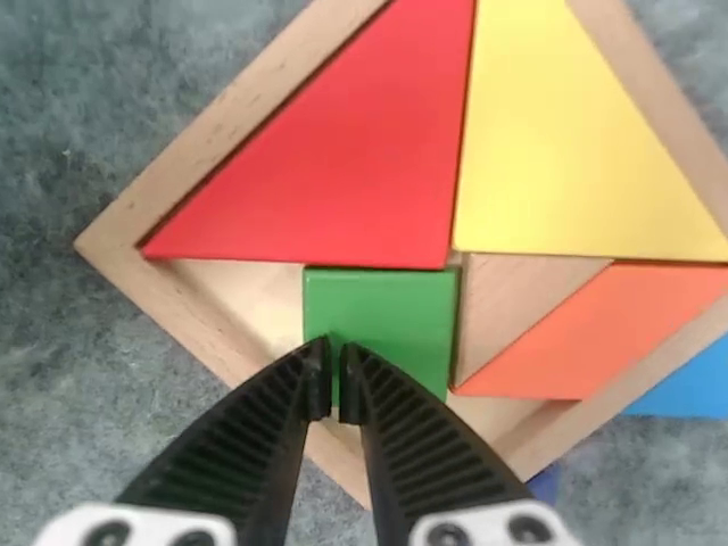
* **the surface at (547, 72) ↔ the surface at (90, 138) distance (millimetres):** 101
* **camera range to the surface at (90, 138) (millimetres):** 117
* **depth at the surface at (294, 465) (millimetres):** 100
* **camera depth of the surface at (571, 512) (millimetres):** 151
